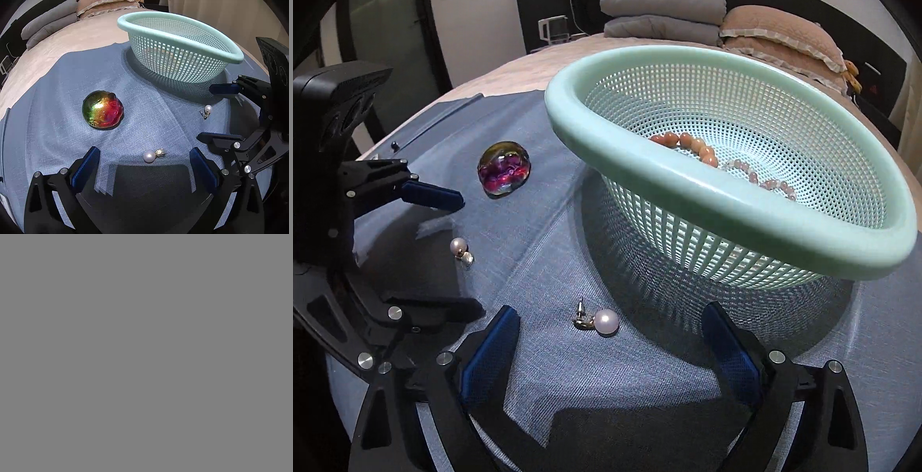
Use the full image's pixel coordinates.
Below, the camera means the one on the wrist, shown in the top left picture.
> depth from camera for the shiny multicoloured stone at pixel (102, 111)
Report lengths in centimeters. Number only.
9.7
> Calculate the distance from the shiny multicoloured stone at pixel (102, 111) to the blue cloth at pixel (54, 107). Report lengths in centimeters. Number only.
9.5
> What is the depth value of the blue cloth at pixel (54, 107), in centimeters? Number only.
12.1
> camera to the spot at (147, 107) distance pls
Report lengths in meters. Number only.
0.127
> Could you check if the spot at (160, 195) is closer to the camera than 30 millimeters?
Nope
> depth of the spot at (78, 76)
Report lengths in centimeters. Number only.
15.0
